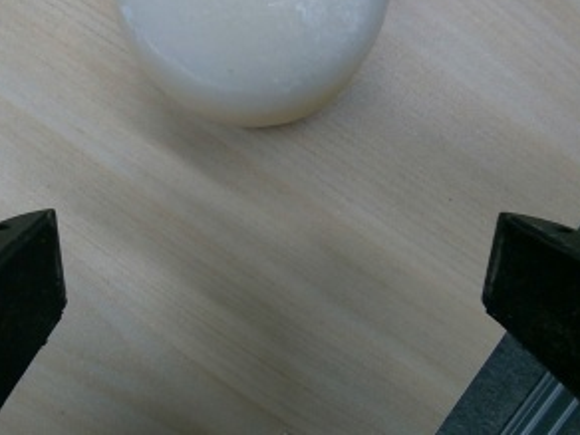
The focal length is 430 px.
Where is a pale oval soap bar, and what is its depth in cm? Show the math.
Location: (253, 30)
Edges: (132, 42), (372, 42)
Span in the image = 372 - 132 = 240 px
Real span ≈ 5.6 cm
Depth = focal length * real span / span in the image = 430 * 5.6 / 240 = 10.0 cm
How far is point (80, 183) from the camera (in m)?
0.133
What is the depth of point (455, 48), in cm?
13.1
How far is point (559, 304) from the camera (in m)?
0.071
